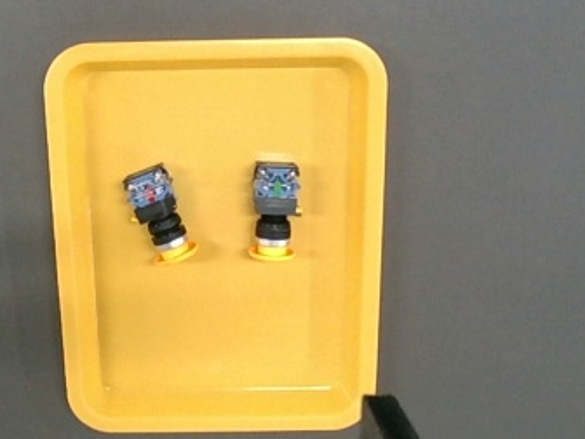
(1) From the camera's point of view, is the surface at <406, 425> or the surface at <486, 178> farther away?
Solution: It would be the surface at <486, 178>.
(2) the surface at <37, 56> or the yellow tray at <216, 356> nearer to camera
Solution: The surface at <37, 56>, I think.
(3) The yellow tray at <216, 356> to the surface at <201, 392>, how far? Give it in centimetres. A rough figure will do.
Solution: Roughly 4 centimetres in a straight line.
